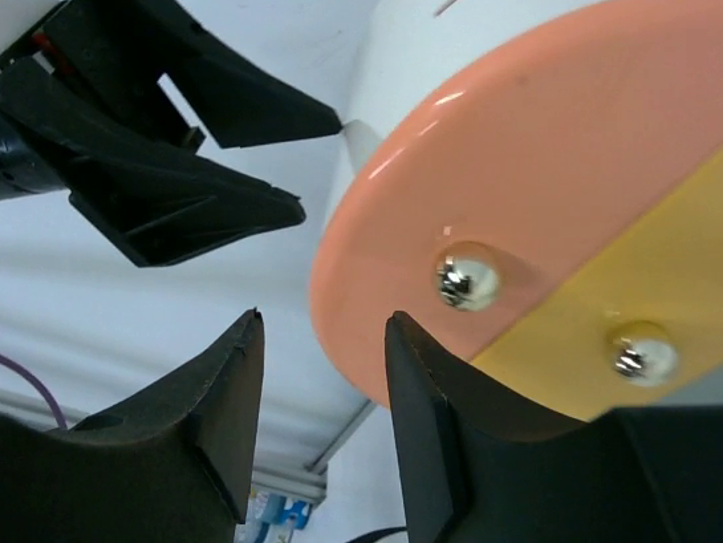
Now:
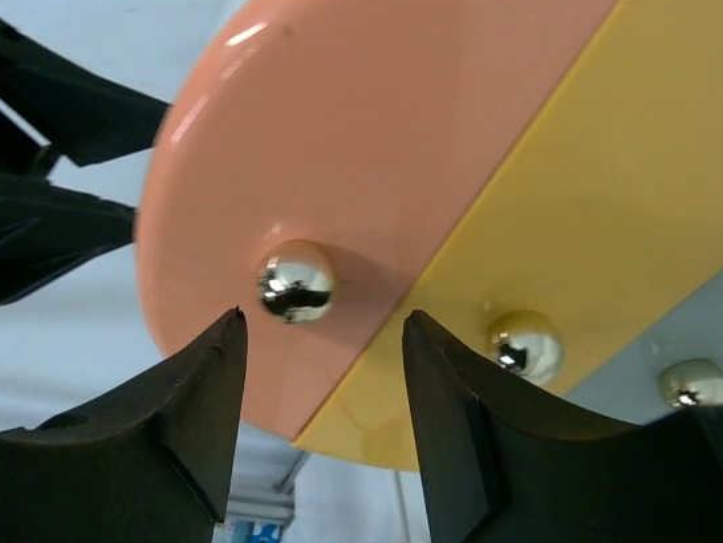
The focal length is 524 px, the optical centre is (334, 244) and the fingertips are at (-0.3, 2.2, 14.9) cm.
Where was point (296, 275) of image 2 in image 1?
[470, 271]
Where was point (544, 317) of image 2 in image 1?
[662, 329]
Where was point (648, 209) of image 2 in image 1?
out of view
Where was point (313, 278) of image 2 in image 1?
[485, 274]
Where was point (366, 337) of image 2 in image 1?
[503, 328]
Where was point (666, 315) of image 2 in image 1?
out of view
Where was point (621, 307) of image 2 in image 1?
out of view
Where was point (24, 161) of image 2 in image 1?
[178, 139]
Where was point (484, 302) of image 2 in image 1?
[614, 310]
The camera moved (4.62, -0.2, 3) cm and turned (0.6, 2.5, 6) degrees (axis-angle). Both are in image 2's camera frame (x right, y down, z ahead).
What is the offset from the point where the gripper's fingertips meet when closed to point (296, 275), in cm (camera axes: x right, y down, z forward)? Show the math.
In image 1: (470, 271)
Lens distortion: small
With the camera's turn undone = (470, 271) rotated by (-0.6, -2.5, -6) degrees = (448, 263)
Disparity in x = 448 − 296 = 152 px
Pixels from centre = 448 − 334 = 114 px
Depth = (focal length × move right − pixels from centre × move ahead) ÷ disparity = (524 × 4.62 − 114 × 3) ÷ 152 = (2420.88 − 342) ÷ 152 = 2078.88 ÷ 152 = 13.7 cm
Right of the camera = (x − centre x) × depth ÷ focal length = (296 − 334) × 13.7 ÷ 524 = -1.0 cm
Down from the camera = (y − centre y) × depth ÷ focal length = (275 − 244) × 13.7 ÷ 524 = 0.8 cm
From the fingertips = (right, down, depth) − fingertips = (-1.0, 0.8, 13.7) − (-0.3, 2.2, 14.9) = (-0.7, -1.4, -1.2) cm
Between the fingers? maybe
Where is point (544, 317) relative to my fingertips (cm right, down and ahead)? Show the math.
In image 1: (662, 329)
Lens distortion: small
With the camera's turn undone = (662, 329) rotated by (-0.6, -2.5, -6) degrees = (639, 300)
Disparity in x = 639 − 544 = 95 px
Pixels from centre = 639 − 334 = 305 px
Depth = (focal length × move right − pixels from centre × move ahead) ÷ disparity = (524 × 4.62 − 305 × 3) ÷ 95 = (2420.88 − 915) ÷ 95 = 1505.88 ÷ 95 = 15.9 cm
Right of the camera = (x − centre x) × depth ÷ focal length = (544 − 334) × 15.9 ÷ 524 = 6.4 cm
Down from the camera = (y − centre y) × depth ÷ focal length = (317 − 244) × 15.9 ÷ 524 = 2.2 cm
From the fingertips = (right, down, depth) − fingertips = (6.4, 2.2, 15.9) − (-0.3, 2.2, 14.9) = (6.7, 0.0, 1.0) cm
Between the fingers? no
